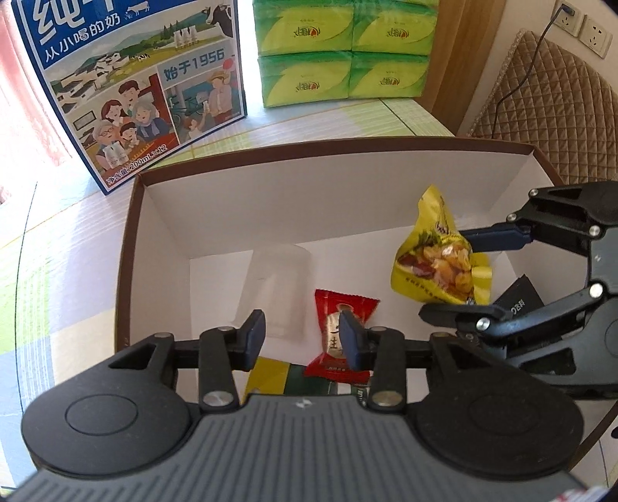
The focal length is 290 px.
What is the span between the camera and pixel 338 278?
0.253 meters

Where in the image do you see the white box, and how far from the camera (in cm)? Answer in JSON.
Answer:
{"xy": [270, 193], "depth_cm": 20.3}

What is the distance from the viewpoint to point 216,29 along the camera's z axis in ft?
0.785

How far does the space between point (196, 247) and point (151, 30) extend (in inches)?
8.89

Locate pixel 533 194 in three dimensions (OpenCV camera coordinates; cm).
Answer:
(15.4, -3.5, 14.4)

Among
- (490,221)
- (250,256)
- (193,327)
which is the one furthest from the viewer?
(490,221)

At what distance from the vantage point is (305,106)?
38.8cm

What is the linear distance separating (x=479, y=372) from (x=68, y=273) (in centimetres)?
36.2

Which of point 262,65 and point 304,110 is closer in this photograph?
point 262,65

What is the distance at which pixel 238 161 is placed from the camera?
174 millimetres

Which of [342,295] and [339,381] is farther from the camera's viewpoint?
[342,295]

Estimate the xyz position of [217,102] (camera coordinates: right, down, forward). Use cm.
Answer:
(-10.9, -18.2, 32.2)

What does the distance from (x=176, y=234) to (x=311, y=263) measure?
120 mm

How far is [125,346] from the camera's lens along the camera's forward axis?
11.4 centimetres

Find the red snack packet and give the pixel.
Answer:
(340, 336)

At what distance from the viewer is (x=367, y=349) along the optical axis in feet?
0.317

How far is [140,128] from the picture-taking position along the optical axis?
27.3 centimetres

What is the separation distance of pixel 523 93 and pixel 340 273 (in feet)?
2.312

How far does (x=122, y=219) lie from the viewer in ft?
0.926
